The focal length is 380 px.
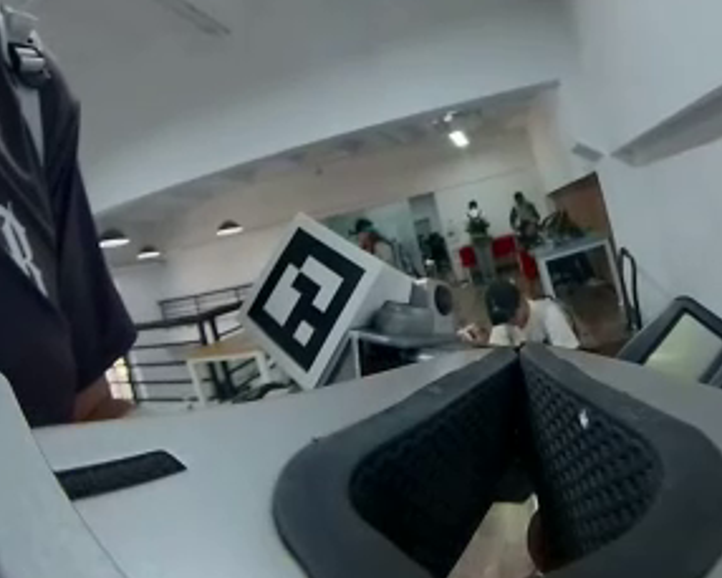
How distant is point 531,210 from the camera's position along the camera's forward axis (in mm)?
3824

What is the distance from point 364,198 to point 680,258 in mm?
3618

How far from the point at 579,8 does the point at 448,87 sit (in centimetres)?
91.0

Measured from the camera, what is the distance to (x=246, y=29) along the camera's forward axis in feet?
7.910

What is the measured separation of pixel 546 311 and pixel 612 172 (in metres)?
0.973

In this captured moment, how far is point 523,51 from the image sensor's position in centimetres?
182.4

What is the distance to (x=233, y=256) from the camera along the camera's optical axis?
523.4 centimetres

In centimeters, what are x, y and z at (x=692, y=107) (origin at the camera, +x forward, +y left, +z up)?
(78.2, -100.9, 51.5)

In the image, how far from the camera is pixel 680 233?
1.416m

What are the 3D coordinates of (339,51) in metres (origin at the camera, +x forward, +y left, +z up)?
(2.204, 0.227, 1.469)

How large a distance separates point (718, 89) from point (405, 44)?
1.909m

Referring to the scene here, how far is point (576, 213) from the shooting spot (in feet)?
11.898

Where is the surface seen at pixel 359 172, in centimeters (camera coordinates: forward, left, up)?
(457.9, 5.9, 136.5)

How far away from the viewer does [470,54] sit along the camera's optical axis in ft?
6.339

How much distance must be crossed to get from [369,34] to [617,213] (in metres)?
1.956

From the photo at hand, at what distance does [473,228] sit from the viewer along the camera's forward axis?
4.253 metres

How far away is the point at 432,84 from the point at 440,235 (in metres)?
2.482

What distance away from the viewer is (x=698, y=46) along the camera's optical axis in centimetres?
59.3
